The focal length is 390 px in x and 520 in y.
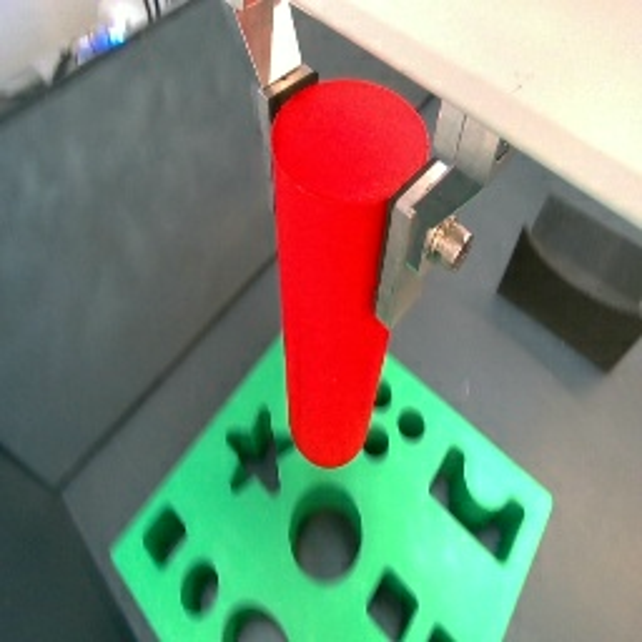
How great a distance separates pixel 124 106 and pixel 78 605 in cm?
31.7

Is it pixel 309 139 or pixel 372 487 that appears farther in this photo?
pixel 372 487

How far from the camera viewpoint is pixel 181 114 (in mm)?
393

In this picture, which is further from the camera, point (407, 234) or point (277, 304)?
point (277, 304)

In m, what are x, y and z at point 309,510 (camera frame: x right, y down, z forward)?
(-0.003, 0.114, 0.320)

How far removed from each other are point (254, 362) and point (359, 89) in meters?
0.285

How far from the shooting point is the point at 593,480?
13.26 inches

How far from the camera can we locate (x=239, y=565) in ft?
0.895

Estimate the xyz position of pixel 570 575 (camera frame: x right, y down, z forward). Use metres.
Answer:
(0.202, 0.149, 0.306)

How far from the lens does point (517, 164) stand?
0.516m

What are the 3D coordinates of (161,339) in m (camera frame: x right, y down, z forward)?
(-0.152, 0.012, 0.392)

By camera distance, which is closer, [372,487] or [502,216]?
[372,487]

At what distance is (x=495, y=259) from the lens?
448 mm

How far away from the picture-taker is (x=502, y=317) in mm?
413

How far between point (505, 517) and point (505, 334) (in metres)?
0.154

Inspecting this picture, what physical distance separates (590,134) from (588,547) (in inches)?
13.58

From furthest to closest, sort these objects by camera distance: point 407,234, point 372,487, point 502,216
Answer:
1. point 502,216
2. point 372,487
3. point 407,234

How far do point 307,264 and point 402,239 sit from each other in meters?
0.039

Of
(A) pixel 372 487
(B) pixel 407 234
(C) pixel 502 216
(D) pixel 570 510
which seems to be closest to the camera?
(B) pixel 407 234

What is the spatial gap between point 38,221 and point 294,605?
0.313 metres

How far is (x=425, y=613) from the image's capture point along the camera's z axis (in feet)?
0.838

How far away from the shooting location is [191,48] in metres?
0.396

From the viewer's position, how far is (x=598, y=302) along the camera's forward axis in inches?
13.74
